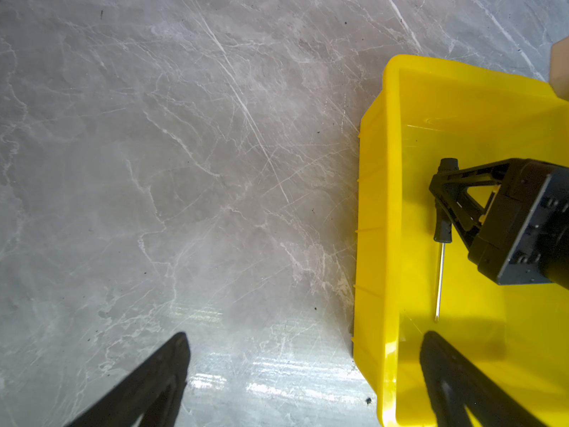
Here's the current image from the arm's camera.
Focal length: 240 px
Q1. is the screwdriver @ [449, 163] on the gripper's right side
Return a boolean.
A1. True

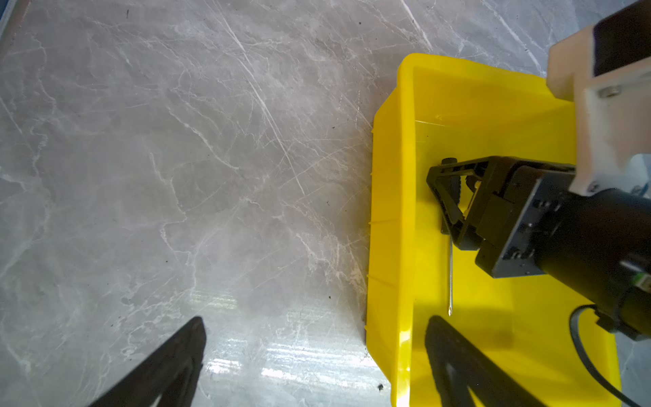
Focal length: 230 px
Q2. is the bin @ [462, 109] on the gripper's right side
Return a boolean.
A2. True

